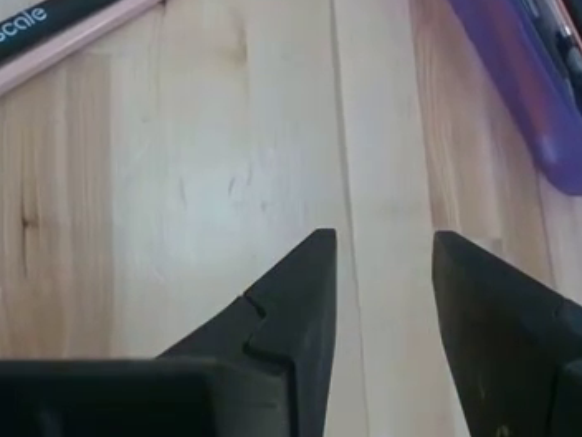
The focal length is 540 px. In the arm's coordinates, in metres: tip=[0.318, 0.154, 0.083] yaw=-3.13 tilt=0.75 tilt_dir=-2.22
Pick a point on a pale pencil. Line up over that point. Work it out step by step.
Pale pencil: pixel (37, 65)
Going straight down, the gripper lands at: (225, 259)
Error right in the picture ≈ -0.067 m
Error up in the picture ≈ 0.061 m
Picture right, in the arm's axes = (cos(yaw), sin(yaw)) = (cos(-3.13), sin(-3.13)) = (-1.000, -0.012)
Picture up, in the arm's axes = (-sin(yaw), cos(yaw)) = (0.012, -1.000)
Move = error right * picture right + error up * picture up = -0.067 * (-1.000, -0.012) + 0.061 * (0.012, -1.000) = (0.068, -0.060) m
Target = tip + move = (0.318, 0.154) + (0.068, -0.060) = (0.386, 0.094) m
Distance to move = sqrt(0.068^2 + (-0.060)^2) = 0.091 m
Lined up to begin with (within 0.02 m)? 0.091 >= 0.02, so no
